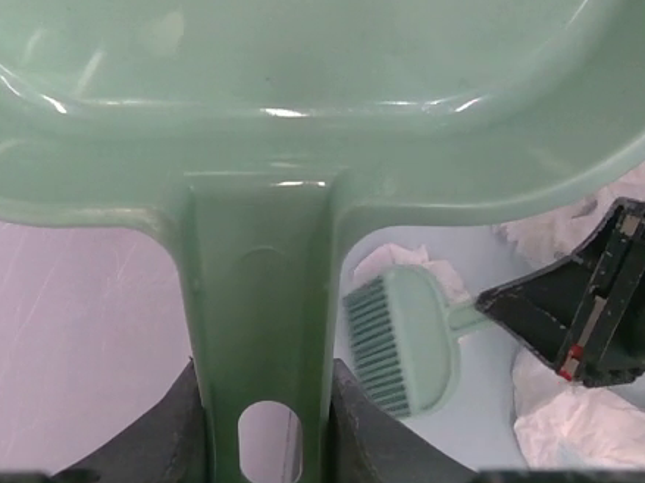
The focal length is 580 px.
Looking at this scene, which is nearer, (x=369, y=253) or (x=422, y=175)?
(x=422, y=175)

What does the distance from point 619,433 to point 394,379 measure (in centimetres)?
15.8

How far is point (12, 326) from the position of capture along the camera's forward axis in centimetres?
34.6

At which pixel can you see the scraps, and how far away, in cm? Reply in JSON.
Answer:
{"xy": [586, 432], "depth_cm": 40.5}

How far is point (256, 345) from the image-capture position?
0.099m

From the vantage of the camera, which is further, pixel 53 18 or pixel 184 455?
pixel 53 18

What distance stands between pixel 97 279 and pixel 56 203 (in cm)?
34.5

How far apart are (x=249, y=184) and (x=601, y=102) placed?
5.9 cm

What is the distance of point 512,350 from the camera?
45.3 cm

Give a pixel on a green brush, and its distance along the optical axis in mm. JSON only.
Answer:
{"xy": [395, 342], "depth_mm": 454}

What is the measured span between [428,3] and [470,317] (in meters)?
0.378

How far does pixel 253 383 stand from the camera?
0.335 feet

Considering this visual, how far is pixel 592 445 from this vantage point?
0.402 metres

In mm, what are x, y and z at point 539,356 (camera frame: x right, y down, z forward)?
(128, 68, 344)

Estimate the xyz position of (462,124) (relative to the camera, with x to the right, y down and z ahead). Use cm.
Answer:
(2.5, -2.1, 10.8)

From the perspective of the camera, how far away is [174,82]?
10.8cm

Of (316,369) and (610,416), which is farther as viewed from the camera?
(610,416)

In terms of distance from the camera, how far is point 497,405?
44.4 centimetres

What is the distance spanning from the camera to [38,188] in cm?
8.7
